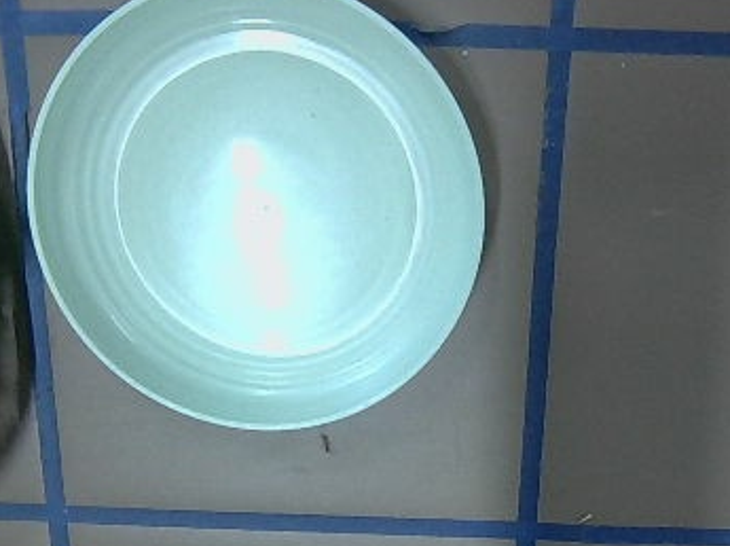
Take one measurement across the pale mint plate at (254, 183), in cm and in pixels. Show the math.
Real span: about 19.6 cm
Opposite edges: (30, 201), (483, 201)
Span in the image = 483 - 30 = 453 px
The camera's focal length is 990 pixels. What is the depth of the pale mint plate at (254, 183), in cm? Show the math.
Distance = focal length * real span / span in the image = 990 * 19.6 / 453 = 42.8 cm
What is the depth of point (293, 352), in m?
0.46
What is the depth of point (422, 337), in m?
0.45
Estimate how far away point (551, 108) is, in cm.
43.5
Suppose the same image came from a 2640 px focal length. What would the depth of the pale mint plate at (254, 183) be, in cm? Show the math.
Distance = focal length * real span / span in the image = 2640 * 19.6 / 453 = 114.2 cm
